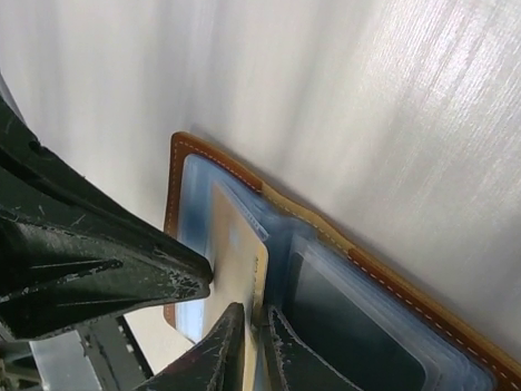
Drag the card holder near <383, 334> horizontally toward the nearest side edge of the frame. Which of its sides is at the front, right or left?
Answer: right
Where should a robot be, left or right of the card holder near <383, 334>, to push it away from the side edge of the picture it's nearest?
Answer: right
